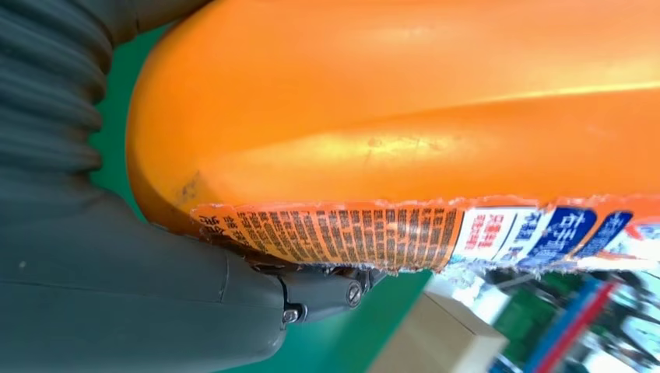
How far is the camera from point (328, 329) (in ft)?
1.510

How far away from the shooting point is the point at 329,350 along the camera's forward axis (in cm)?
47.9

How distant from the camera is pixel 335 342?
483 millimetres

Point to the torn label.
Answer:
[436,234]

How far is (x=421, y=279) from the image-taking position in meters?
0.558
